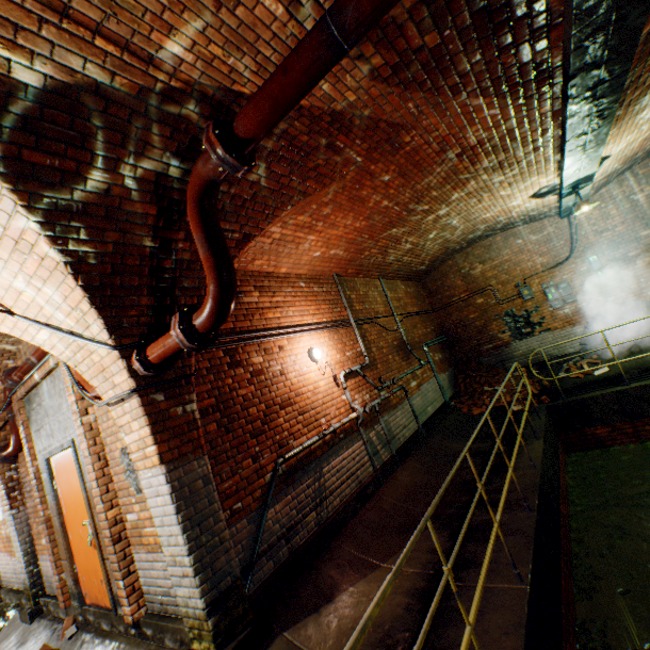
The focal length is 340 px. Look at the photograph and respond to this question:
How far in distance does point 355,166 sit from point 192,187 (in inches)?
92.3

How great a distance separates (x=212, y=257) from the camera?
100.0 inches

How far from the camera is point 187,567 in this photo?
3.07m

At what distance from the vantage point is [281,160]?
353 cm

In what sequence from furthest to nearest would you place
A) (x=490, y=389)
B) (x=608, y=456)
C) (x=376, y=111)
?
(x=490, y=389), (x=608, y=456), (x=376, y=111)

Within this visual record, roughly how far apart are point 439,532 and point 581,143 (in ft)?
18.7

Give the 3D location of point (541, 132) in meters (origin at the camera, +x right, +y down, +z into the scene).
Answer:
(2.88, -2.55, 4.48)

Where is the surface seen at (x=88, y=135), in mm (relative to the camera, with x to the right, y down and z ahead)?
(-1606, -1290, 2355)

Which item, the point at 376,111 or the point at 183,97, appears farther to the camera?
the point at 376,111

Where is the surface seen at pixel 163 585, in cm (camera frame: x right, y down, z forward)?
(-175, 282, 372)

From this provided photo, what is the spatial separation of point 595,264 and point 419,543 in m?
8.87

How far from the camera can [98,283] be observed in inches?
113

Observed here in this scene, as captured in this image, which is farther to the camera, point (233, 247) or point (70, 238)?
point (233, 247)

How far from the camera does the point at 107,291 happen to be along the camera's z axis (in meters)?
2.94

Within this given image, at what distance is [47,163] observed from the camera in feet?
7.55

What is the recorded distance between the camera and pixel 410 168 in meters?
4.74

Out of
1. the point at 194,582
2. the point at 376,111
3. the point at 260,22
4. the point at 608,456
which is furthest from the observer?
the point at 608,456

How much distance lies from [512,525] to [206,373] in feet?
13.6

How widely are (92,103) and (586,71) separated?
421cm

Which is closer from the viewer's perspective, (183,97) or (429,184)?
(183,97)

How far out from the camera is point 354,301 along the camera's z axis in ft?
25.1

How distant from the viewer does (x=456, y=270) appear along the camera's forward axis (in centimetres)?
1123

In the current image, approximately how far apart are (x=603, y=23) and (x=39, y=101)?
161 inches
